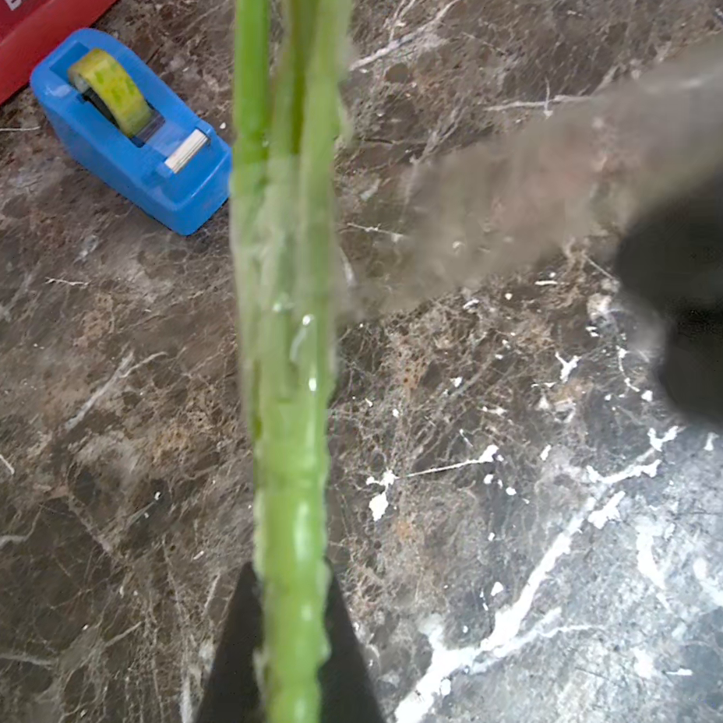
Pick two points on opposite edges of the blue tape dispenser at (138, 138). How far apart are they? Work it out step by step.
True size ≈ 12.2 cm
Opposite edges: (50, 55), (215, 210)
Size in the image = sqrt((215 - 50)^2 + (210 - 55)^2) = 226 px
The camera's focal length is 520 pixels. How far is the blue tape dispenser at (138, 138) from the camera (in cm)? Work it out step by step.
Distance = focal length * true size / size in the image = 520 * 12.2 / 226 = 28.1 cm
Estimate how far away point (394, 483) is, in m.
0.245
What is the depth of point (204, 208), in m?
0.293
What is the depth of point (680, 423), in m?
0.244
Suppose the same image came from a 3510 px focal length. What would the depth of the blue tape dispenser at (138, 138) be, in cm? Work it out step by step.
Distance = focal length * true size / size in the image = 3510 * 12.2 / 226 = 189.5 cm
